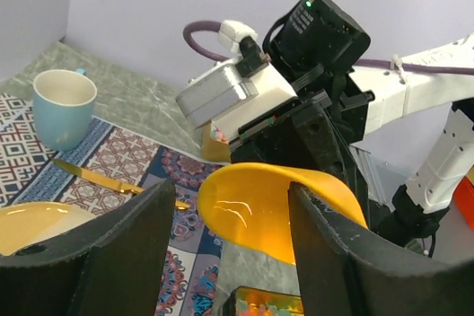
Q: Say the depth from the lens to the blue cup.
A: 52.3 cm
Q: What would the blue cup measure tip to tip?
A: 12.1 cm
